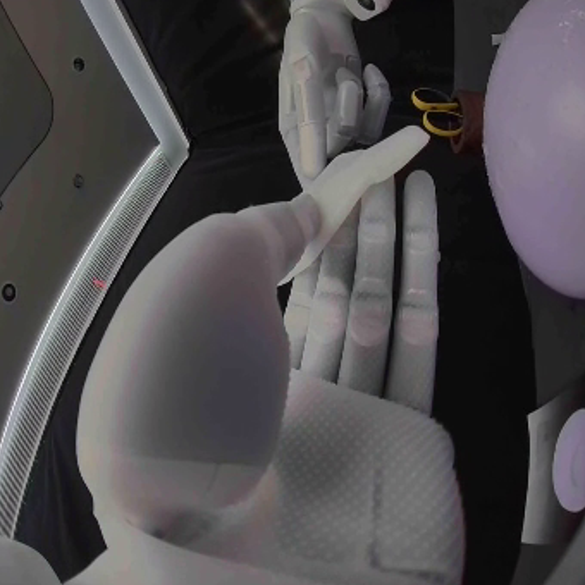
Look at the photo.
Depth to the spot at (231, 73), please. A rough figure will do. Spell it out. thirty-six inches
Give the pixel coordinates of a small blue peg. not in this picture
